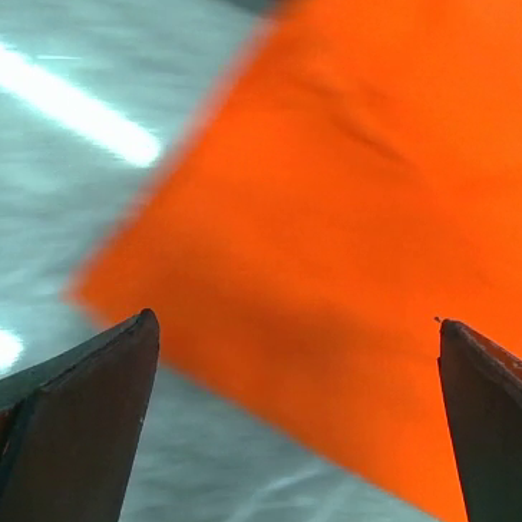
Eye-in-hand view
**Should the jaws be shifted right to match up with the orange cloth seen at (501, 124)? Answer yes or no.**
Yes

